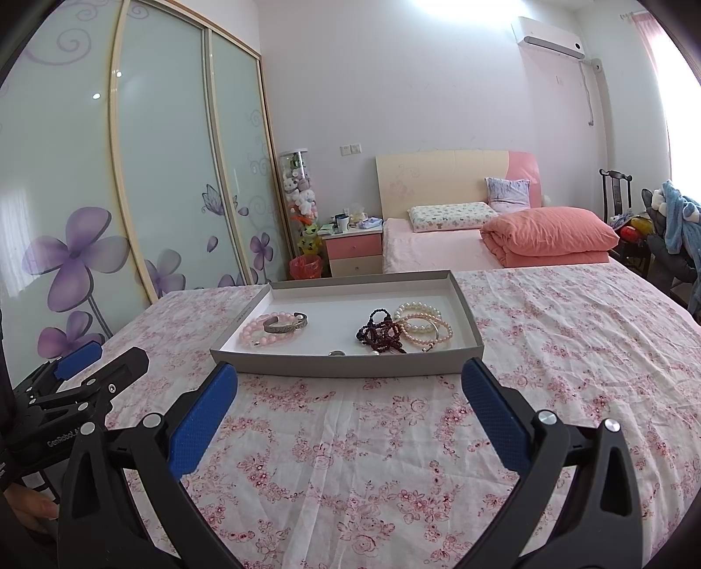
The camera is separated from pixel (566, 199) by 6.4 feet.
The distance from the camera to pixel (499, 180) is 6.1 feet.
The depth of pixel (519, 228) is 3.4 feet.
The 3D distance between pixel (519, 228) and pixel (566, 199) comes to 5.7 feet.
Pixel (446, 218) sits 5.8 feet from the camera.
In camera coordinates, pixel (480, 105) has a depth of 5.8 feet.
